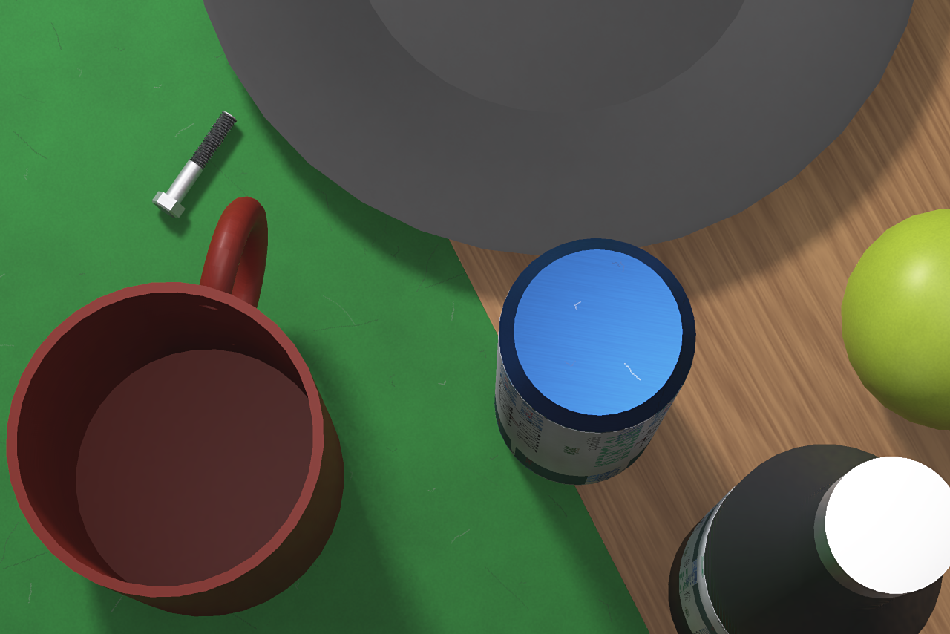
In this image, the depth of the bolt at x=194, y=168 is roughly 0.737 metres.
The bottle at x=817, y=548 is at a depth of 0.505 metres.
The depth of the mug at x=179, y=439 is 0.724 metres.
